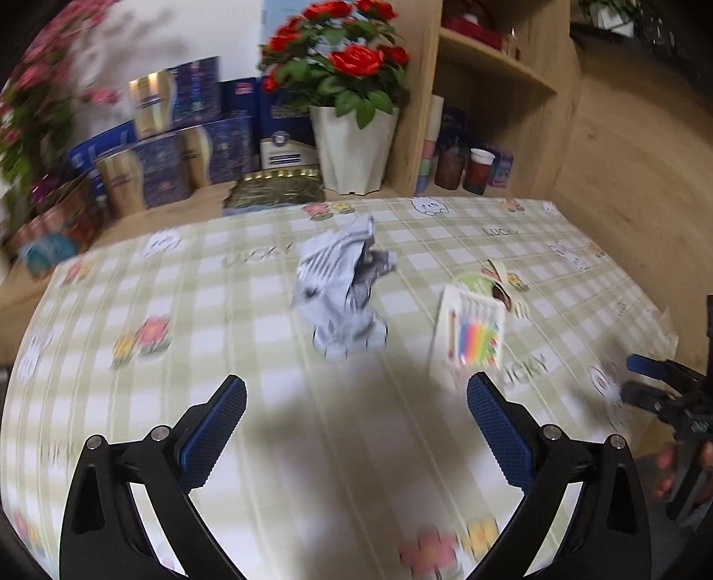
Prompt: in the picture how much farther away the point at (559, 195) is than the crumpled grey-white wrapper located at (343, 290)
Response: 384 millimetres

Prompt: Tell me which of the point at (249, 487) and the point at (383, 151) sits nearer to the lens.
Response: the point at (249, 487)

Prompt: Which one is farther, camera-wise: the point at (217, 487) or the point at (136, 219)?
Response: the point at (136, 219)

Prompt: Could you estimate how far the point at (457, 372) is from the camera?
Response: 226 millimetres

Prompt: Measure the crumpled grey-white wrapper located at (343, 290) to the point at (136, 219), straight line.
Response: 565 millimetres

